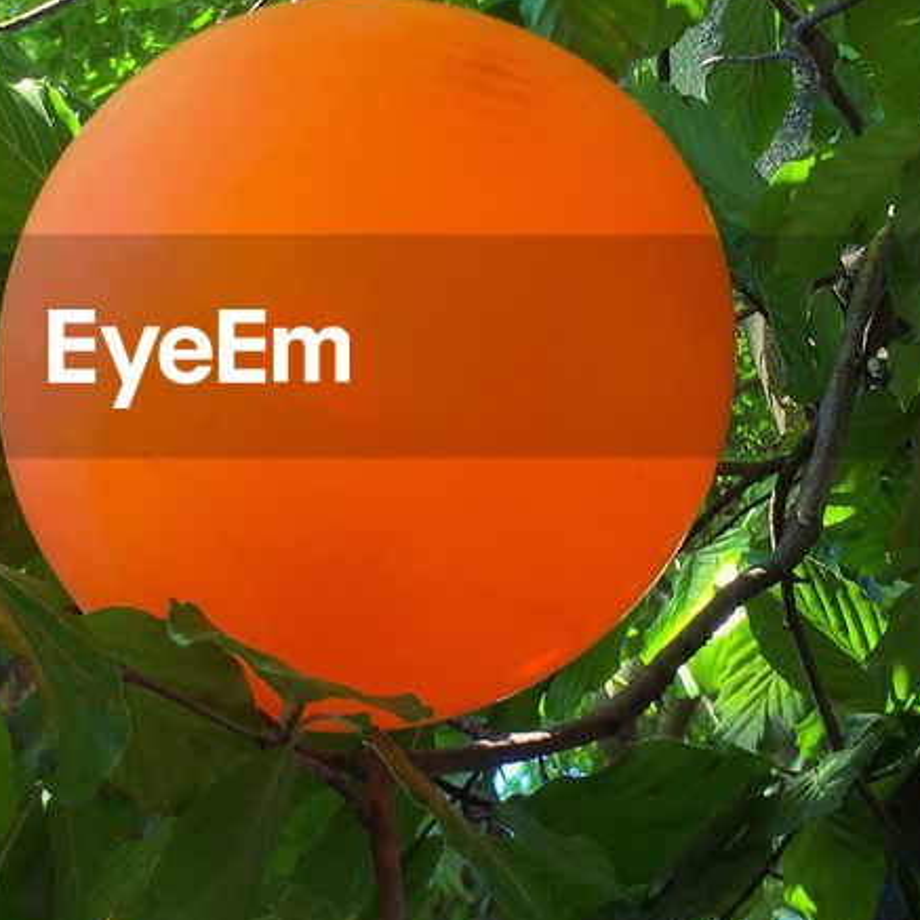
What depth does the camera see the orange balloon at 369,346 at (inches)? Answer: 28.5 in
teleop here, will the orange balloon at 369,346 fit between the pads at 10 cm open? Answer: Nope
